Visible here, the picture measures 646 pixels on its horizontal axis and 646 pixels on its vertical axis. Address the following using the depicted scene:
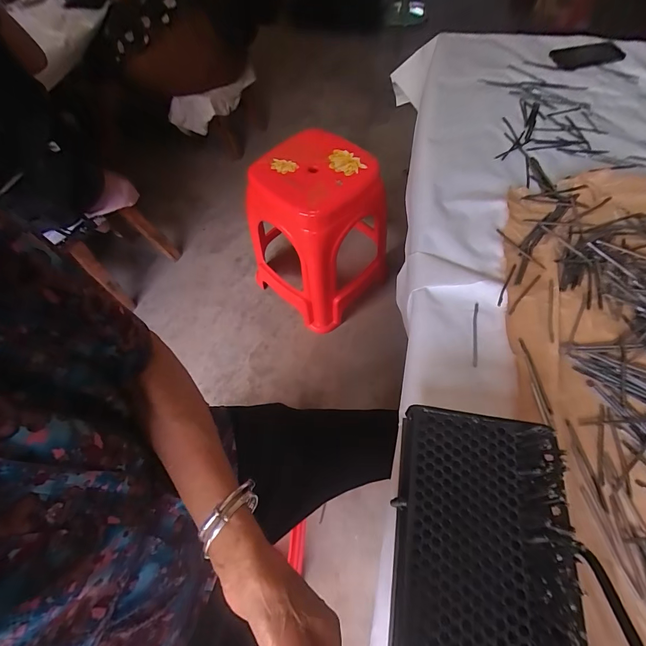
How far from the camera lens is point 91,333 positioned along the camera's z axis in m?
0.272

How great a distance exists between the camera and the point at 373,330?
1.100 m

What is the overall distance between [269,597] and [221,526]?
0.063 metres

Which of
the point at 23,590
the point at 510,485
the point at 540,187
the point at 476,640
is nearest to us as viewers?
the point at 23,590

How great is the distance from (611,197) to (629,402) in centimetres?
35.3

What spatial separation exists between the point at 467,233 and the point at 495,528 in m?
0.433

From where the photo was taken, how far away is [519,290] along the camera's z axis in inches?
19.69

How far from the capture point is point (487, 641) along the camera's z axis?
27.2 centimetres

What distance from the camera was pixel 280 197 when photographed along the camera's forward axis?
2.755ft

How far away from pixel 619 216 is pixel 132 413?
77.4 cm

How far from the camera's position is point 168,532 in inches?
13.36

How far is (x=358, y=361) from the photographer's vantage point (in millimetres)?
1085

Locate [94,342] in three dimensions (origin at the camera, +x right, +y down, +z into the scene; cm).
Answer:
(-18.8, 1.6, 27.8)

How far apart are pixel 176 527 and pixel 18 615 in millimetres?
156

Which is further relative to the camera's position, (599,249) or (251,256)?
(251,256)

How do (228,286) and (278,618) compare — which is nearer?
(278,618)

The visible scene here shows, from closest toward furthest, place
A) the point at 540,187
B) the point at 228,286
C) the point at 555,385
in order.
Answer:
the point at 555,385
the point at 540,187
the point at 228,286

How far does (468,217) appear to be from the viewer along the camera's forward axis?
587 mm

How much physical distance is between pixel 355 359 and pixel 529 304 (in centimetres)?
64.6

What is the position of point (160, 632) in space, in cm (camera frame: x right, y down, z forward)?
(-16.0, 30.7, 33.5)

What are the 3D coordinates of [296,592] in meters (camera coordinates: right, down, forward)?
(-0.020, 0.204, 0.256)

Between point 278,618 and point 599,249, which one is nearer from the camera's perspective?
point 278,618

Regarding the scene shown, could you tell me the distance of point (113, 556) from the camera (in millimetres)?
272
